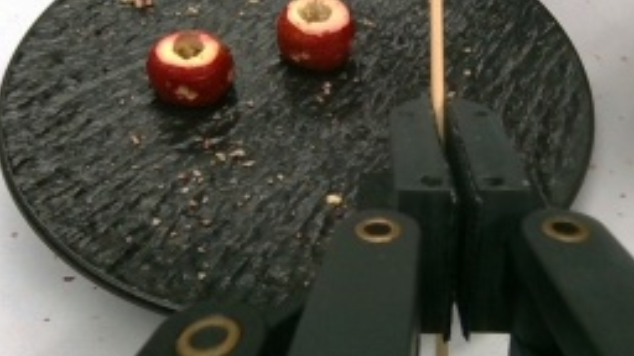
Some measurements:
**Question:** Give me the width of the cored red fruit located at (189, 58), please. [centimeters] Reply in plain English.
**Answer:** The physical width of the cored red fruit located at (189, 58) comes out to 2.9 centimeters.

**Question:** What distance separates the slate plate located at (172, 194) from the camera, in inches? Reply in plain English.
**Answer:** The camera is separated from the slate plate located at (172, 194) by 6.5 inches.

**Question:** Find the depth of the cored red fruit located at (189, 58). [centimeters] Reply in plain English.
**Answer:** The cored red fruit located at (189, 58) sits 19.7 centimeters from the camera.

